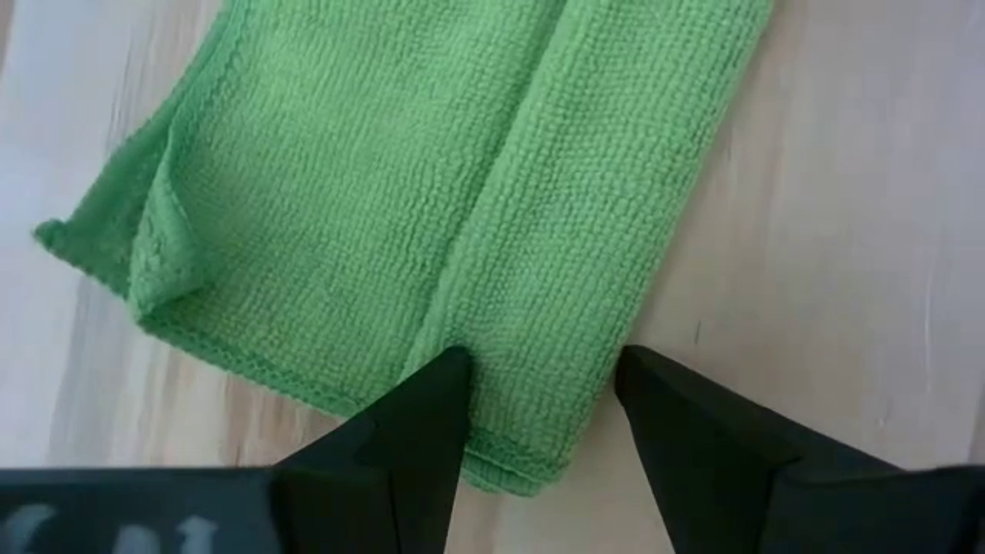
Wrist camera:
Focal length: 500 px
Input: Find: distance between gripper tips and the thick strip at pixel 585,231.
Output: 1.3 inches.
